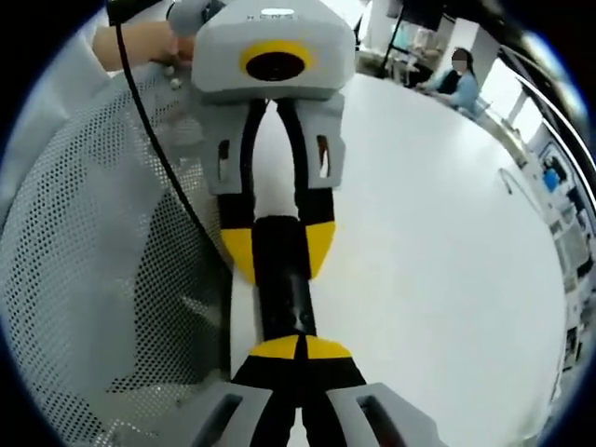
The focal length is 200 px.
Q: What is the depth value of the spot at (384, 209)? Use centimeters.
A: 19.9 cm
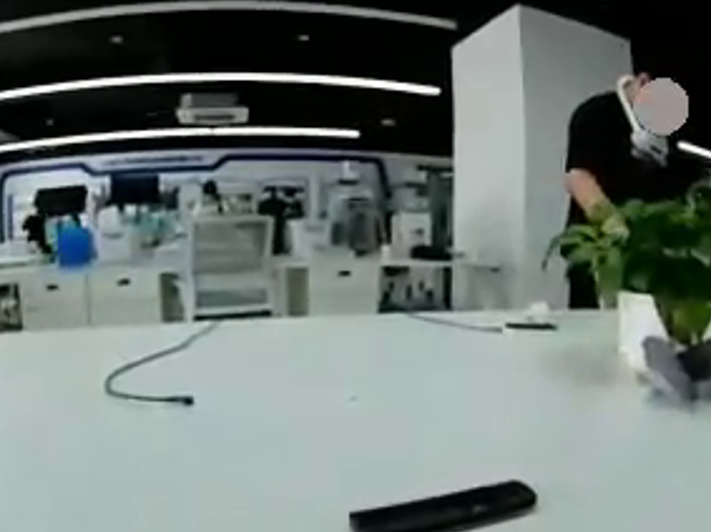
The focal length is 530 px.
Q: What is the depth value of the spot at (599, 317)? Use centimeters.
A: 126.4 cm
